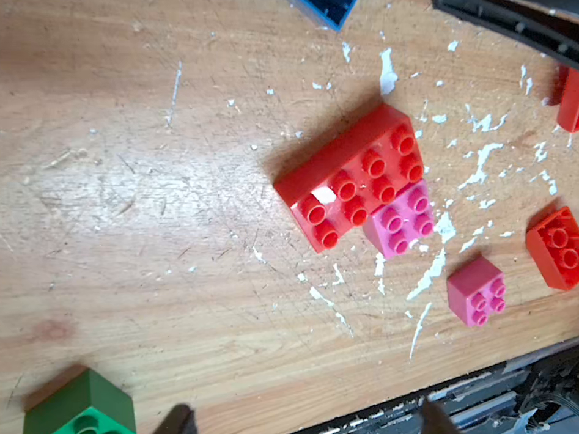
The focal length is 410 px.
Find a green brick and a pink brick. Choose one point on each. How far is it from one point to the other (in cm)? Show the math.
Green brick: at (81, 427), depth: about 16.7 cm
Pink brick: at (475, 287), depth: about 26.7 cm
Offset across the image: about 20.5 cm
Depth offset = 26.7 - 16.7 = 10.0 cm
Straight-line distance = sqrt(offset across the image^2 + depth offset^2) = sqrt(20.5^2 + 10.0^2) = 22.8 cm
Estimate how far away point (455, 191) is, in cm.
24.2
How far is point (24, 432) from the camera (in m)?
0.171
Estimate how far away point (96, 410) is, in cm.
17.0
